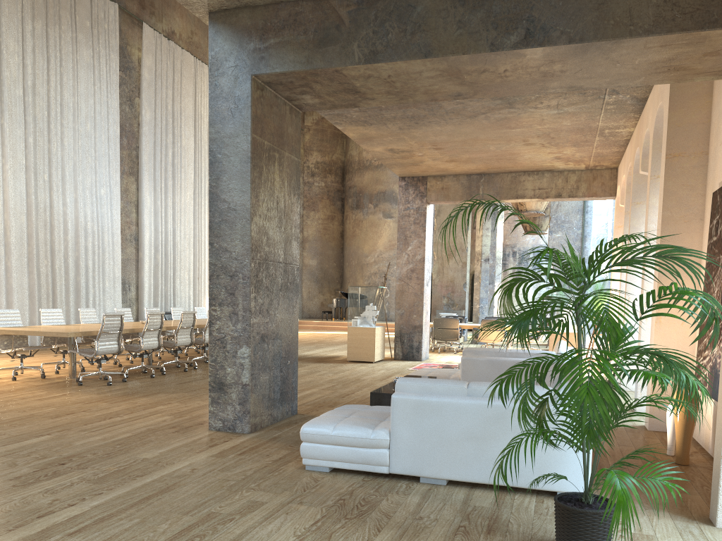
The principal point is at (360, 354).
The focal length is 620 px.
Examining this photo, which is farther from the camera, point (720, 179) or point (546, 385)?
point (720, 179)

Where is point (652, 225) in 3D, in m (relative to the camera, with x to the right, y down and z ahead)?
(3.39, -1.50, 7.21)

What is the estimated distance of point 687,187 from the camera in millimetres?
6108

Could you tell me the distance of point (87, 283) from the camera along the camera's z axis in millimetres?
15329

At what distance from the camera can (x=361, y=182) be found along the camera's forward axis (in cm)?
2735

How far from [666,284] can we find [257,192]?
414 centimetres

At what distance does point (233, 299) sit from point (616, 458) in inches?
144

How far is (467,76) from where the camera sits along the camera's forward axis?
5.45m

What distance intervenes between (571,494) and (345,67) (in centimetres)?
398

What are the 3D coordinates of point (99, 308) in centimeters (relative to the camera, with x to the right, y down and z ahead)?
(-665, -117, 1577)

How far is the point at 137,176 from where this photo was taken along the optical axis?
1717 centimetres

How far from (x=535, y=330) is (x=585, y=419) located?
0.58 m

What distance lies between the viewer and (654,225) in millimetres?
7209

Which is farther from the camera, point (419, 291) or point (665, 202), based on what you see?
point (419, 291)

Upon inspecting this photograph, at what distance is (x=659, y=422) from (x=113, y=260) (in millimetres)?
14046

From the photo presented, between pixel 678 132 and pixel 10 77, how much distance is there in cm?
1302

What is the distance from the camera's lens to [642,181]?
902cm

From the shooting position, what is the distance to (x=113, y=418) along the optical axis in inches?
252

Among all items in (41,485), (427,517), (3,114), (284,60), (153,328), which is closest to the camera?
(427,517)

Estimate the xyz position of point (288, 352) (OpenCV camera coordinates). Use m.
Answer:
(-0.77, -0.02, 6.58)

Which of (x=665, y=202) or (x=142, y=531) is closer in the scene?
(x=142, y=531)

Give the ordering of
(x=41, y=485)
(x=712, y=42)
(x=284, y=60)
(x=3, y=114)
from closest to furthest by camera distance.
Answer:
(x=41, y=485) → (x=712, y=42) → (x=284, y=60) → (x=3, y=114)

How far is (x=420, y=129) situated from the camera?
9.31 m
